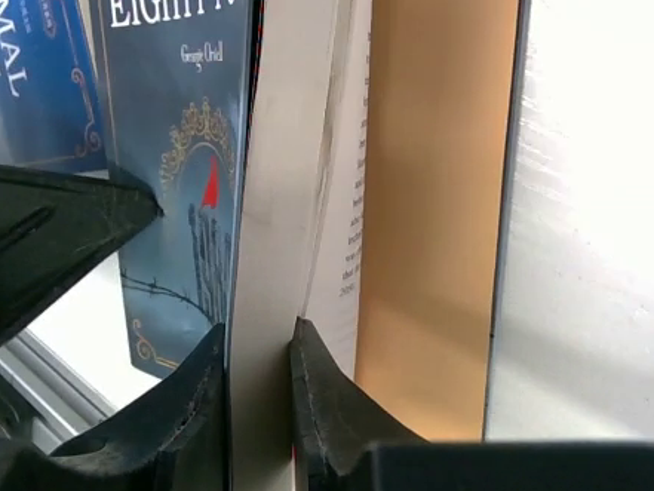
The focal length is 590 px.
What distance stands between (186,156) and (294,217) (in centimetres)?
7.4

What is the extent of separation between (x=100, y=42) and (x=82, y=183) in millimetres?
50

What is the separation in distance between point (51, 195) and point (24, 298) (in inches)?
1.31

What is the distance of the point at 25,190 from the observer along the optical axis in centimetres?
17.3

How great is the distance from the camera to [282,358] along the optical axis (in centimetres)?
12.9

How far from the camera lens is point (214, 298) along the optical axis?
7.70 inches

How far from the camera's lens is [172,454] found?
0.067 meters

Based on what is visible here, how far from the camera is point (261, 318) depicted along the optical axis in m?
0.123

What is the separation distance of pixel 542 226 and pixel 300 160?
0.067 metres

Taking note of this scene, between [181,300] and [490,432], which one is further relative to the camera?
[181,300]

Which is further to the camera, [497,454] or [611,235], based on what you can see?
[611,235]

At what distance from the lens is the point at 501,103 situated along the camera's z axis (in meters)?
0.149

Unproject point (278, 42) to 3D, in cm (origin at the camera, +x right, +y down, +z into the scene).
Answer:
(-1.0, -3.9, 11.4)

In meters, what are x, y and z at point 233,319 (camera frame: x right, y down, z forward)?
(-0.019, 0.015, 0.117)

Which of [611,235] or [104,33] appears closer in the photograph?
[611,235]

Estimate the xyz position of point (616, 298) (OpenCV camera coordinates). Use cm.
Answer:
(7.0, 1.3, 14.7)

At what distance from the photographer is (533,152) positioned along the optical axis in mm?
148

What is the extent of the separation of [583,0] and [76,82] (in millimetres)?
173

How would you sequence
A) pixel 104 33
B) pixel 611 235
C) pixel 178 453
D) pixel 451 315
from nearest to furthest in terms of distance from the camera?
pixel 178 453, pixel 611 235, pixel 451 315, pixel 104 33

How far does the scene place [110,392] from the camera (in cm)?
27.8

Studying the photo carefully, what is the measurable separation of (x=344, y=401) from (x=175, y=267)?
0.415 ft

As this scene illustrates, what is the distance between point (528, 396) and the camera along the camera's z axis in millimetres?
165

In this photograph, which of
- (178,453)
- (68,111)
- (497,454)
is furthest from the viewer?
(68,111)
